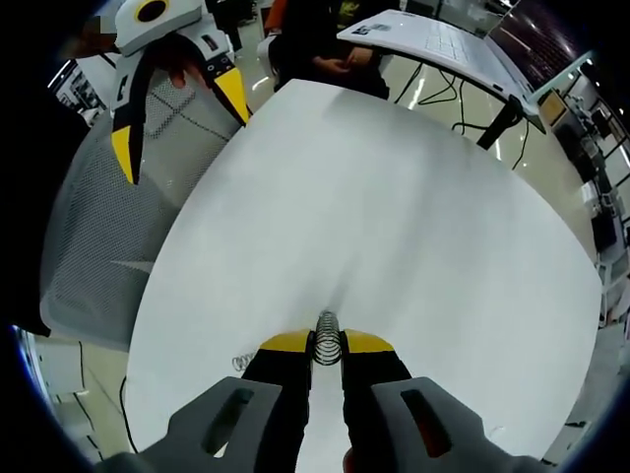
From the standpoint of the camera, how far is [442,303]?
0.199m

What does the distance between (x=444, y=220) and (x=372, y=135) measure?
15.2cm

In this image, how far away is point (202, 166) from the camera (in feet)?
0.890

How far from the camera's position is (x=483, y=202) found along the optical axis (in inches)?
9.27

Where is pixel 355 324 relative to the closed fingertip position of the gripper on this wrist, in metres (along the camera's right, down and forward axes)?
(0.029, 0.022, 0.070)

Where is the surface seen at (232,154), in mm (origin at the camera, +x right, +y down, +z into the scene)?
(-128, -123, 258)

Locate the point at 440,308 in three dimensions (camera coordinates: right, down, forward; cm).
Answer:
(13.1, 7.6, 19.7)

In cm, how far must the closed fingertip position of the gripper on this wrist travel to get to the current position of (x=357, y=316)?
8.0

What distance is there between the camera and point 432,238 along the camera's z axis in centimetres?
22.0

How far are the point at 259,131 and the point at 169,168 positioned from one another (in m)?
0.147

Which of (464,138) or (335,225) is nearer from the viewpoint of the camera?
(335,225)

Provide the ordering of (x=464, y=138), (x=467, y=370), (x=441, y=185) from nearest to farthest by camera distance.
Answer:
(x=467, y=370), (x=441, y=185), (x=464, y=138)

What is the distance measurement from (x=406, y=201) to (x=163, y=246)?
0.317 meters

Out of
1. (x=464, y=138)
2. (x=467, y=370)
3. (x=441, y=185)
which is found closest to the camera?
(x=467, y=370)

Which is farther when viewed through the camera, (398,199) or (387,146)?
(387,146)

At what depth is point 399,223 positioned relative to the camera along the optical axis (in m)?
0.225

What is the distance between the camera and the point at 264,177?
24.4 cm

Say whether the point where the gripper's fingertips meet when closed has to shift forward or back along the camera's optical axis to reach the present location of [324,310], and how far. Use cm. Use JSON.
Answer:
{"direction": "forward", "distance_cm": 7.4}

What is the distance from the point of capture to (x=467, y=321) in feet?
0.625

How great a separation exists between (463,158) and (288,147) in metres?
0.268

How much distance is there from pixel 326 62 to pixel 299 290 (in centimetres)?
87.1

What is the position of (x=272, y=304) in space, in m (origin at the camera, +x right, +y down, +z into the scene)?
(-0.052, 0.064, 0.202)

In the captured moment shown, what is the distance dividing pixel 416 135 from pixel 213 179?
0.303 m

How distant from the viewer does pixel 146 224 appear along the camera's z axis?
224 millimetres

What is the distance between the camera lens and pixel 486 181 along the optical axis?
24.6cm

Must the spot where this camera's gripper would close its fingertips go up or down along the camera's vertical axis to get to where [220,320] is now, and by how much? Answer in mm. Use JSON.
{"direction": "down", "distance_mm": 25}
